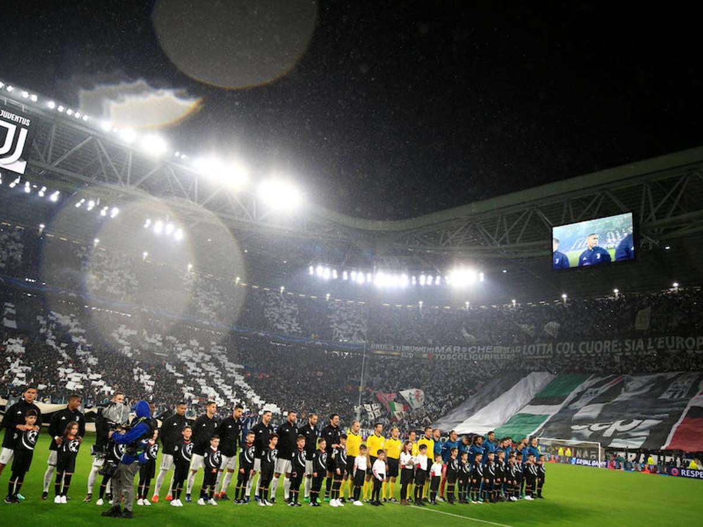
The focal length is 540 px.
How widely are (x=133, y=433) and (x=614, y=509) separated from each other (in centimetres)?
1262

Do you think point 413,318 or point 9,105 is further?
point 413,318

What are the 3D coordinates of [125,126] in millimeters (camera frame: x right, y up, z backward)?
(-8778, 5340, -20910)

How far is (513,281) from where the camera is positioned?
1661 inches

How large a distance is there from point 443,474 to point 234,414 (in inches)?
282

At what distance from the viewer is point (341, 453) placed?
11922 mm

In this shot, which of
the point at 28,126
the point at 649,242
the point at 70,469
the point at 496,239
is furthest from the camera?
the point at 496,239

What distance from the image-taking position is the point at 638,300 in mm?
38424

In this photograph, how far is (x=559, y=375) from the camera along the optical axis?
39810 mm

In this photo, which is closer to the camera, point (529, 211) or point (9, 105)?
point (9, 105)

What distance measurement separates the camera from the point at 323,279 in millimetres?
47693

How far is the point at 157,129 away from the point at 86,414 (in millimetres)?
10851

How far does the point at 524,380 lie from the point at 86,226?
34271mm

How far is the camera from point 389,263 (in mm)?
34432

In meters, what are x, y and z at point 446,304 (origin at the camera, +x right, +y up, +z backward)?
(8.40, -3.64, -47.39)

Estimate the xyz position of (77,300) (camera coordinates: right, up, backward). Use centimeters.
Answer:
(-2030, -271, -3989)

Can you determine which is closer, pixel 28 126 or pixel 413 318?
pixel 28 126

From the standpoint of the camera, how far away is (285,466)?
1180 cm

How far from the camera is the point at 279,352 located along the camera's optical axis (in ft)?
154

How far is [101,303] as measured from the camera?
40.4m

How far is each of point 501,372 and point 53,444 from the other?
38.4 m

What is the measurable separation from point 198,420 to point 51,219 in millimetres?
33040

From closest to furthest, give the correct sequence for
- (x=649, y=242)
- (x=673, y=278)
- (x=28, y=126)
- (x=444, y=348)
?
1. (x=28, y=126)
2. (x=649, y=242)
3. (x=673, y=278)
4. (x=444, y=348)
